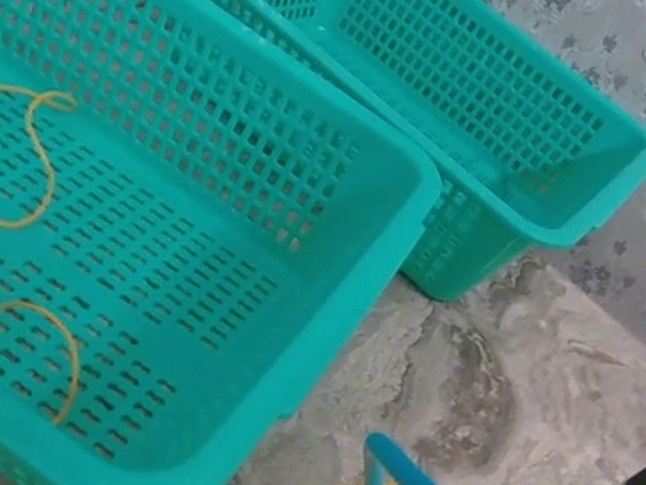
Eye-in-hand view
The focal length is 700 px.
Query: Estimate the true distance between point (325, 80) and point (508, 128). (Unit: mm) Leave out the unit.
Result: 267
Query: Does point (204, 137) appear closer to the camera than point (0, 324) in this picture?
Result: No.
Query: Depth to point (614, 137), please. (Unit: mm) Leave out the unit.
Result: 554
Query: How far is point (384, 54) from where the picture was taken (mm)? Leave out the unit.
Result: 649
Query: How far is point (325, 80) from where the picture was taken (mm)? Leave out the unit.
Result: 389
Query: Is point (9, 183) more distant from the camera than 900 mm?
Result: No.
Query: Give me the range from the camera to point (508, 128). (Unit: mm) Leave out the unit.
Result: 602
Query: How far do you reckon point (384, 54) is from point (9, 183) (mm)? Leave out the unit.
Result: 376
